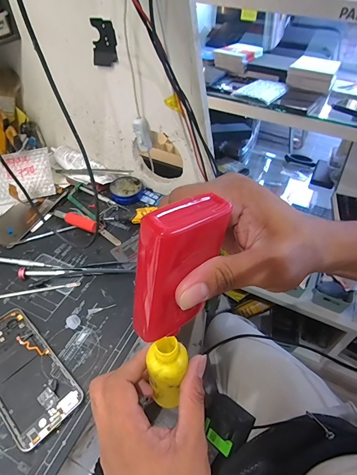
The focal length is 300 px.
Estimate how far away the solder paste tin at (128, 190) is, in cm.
58.6
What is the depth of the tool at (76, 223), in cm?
52.8
